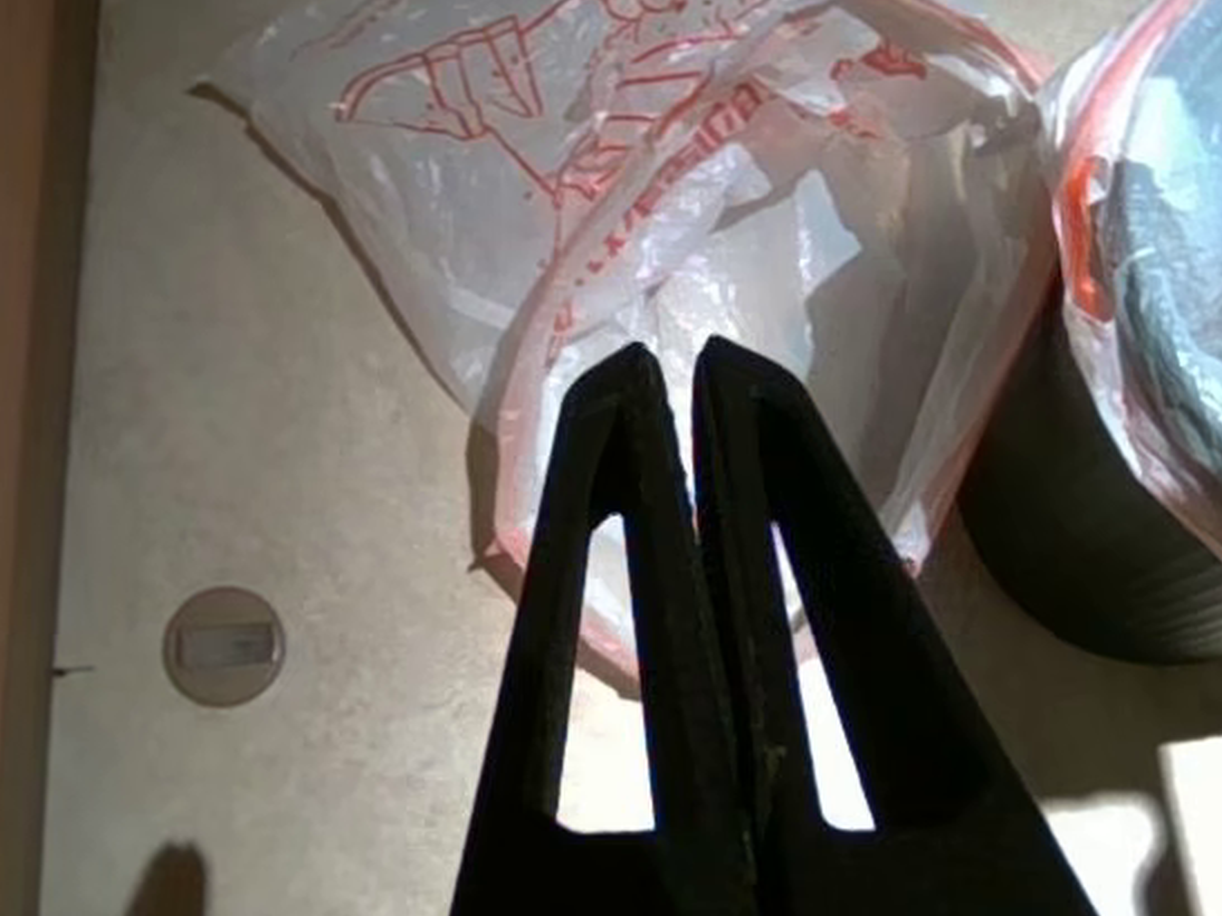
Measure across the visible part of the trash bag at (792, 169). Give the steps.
Actual size: about 32.7 cm
Endpoints: (439, 372), (1009, 45)
Size in pixels = sqrt((1009 - 439)^2 + (372 - 45)^2) = 657 px
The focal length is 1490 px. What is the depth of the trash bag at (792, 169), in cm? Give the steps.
Depth = focal length * actual size / size in pixels = 1490 * 32.7 / 657 = 74.2 cm
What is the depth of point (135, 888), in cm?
70.8
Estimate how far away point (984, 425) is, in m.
0.661
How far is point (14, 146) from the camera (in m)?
0.715
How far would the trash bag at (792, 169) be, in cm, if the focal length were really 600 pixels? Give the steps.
Depth = focal length * actual size / size in pixels = 600 * 32.7 / 657 = 29.9 cm
